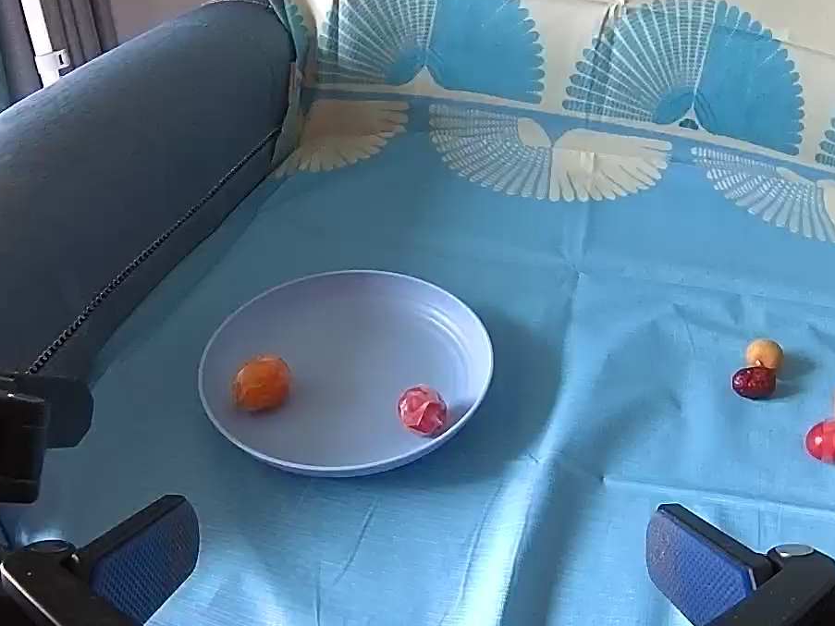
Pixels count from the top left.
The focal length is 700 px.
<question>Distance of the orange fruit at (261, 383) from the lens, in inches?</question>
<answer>17.3 in.</answer>
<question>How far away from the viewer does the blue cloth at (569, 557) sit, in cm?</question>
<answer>Somewhere near 36.2 cm.</answer>
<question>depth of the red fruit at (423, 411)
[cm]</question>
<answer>The camera is 41.6 cm from the red fruit at (423, 411).</answer>
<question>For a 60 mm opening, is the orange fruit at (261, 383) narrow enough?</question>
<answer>Yes</answer>
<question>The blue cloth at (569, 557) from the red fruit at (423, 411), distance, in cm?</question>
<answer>My estimate is 12.3 cm.</answer>
